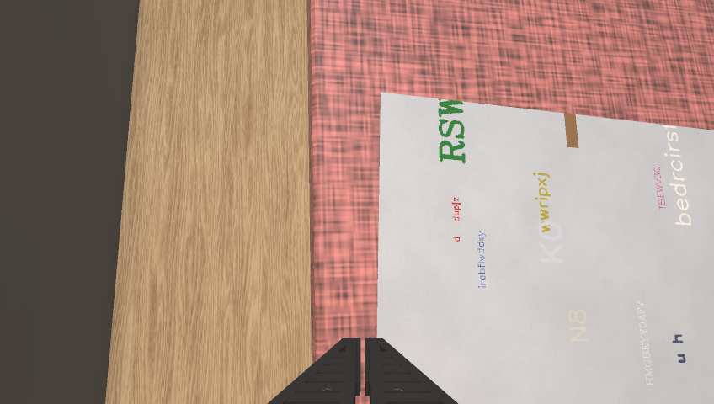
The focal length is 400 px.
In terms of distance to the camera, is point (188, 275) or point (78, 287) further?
point (188, 275)

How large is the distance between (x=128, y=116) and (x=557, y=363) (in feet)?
3.013

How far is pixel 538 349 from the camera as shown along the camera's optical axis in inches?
7.24

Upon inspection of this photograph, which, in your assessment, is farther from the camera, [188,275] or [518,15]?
[188,275]

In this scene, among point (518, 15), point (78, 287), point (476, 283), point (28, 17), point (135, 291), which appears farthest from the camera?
point (135, 291)

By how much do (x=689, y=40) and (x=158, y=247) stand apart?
854 millimetres

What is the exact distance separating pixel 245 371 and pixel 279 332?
0.097 m

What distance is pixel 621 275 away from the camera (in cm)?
20.0

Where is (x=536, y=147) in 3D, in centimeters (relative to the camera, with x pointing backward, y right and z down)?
(-20.6, 9.3, -2.8)

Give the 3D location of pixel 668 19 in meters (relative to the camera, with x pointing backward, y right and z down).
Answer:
(-0.242, 0.189, -0.110)

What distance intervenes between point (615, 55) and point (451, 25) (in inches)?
3.91

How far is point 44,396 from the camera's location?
1.806ft

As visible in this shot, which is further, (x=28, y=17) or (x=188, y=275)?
(x=188, y=275)

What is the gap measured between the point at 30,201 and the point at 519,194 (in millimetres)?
598

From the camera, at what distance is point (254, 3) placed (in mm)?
968

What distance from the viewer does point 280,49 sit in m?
0.955

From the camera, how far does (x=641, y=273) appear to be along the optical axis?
0.663 ft

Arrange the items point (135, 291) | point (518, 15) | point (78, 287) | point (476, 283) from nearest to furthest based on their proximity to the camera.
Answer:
point (476, 283), point (518, 15), point (78, 287), point (135, 291)

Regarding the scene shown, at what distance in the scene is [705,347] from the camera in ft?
0.656

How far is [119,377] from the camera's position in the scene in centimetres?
75.5

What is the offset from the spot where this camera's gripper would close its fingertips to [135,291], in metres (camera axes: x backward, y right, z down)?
(-0.672, -0.438, 0.135)

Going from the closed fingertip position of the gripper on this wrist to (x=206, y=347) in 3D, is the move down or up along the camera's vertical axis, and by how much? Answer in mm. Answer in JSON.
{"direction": "down", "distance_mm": 246}

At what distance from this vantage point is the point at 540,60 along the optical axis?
219 mm

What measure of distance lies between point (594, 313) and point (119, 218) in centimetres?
85.4

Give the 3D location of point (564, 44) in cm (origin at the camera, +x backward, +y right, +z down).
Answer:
(-22.4, 11.6, -8.8)

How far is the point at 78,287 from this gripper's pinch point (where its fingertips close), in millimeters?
698

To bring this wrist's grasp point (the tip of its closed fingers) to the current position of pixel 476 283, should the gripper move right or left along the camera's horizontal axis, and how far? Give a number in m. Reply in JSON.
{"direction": "right", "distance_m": 0.053}
